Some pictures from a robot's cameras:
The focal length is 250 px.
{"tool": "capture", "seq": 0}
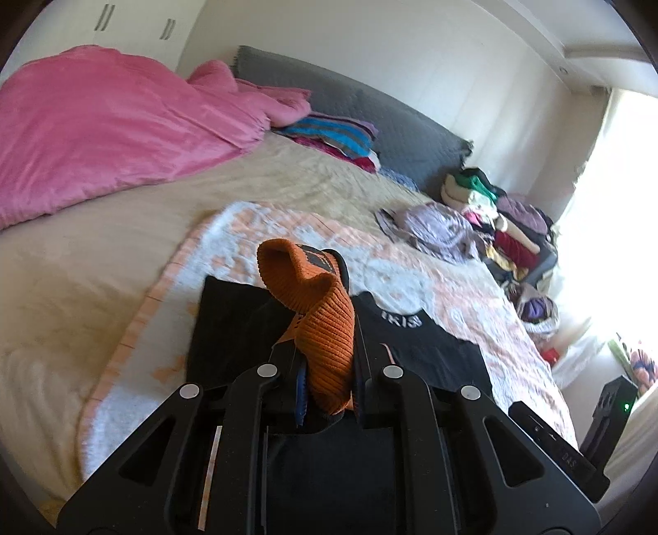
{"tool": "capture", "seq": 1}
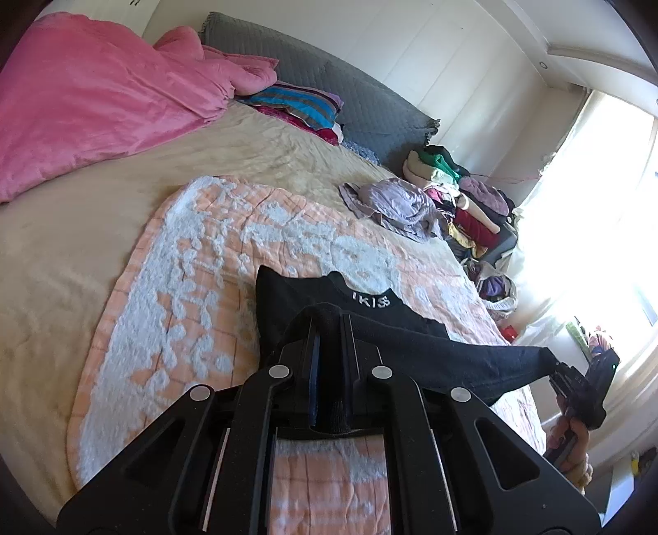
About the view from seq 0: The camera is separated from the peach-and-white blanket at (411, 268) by 639 millimeters.
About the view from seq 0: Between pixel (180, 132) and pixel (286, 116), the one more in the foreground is pixel (180, 132).
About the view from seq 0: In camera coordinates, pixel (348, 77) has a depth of 1692 millimeters.
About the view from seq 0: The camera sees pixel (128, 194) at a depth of 398 millimeters.
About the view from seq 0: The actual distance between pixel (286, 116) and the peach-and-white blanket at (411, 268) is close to 1270 millimeters.
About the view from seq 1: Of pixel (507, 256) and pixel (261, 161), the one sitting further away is pixel (507, 256).
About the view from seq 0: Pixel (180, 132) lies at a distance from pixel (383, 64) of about 1987 millimeters.
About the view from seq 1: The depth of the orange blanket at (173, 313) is 238 millimeters.
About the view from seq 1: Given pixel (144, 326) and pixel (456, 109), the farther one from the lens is pixel (456, 109).
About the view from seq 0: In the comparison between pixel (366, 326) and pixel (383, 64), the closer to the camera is pixel (366, 326).
